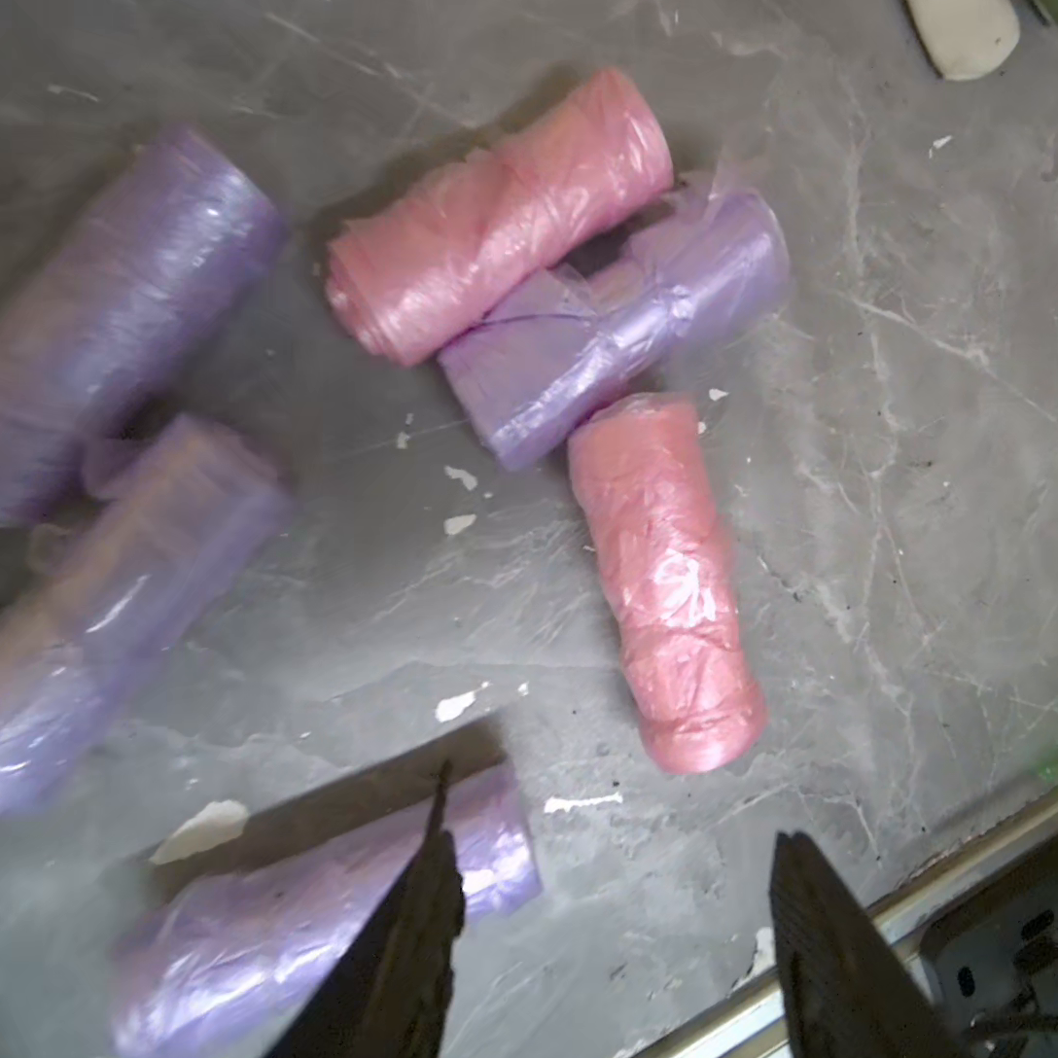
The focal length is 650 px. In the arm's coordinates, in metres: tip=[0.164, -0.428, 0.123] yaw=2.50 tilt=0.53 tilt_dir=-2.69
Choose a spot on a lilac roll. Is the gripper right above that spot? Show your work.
Lilac roll: at (618, 330)
Spot straight below the gripper: (512, 668)
Error right in the image ~ 0.027 m
Error up in the image ~ 0.095 m
Image right, in the arm's axes = (cos(yaw), sin(yaw)) = (cos(2.50), sin(2.50)) = (-0.801, 0.598)
Image up, in the arm's axes = (-sin(yaw), cos(yaw)) = (-0.598, -0.801)
Move = error right * image right + error up * image up = 0.027 * (-0.801, 0.598) + 0.095 * (-0.598, -0.801) = (-0.078, -0.060) m
Goal = tip + move = (0.164, -0.428) + (-0.078, -0.060) = (0.086, -0.488) m
Distance to move = sqrt((-0.078)**2 + (-0.060)**2) = 0.098 m
Lined up (within 0.02 m)? 0.098 >= 0.02, so no
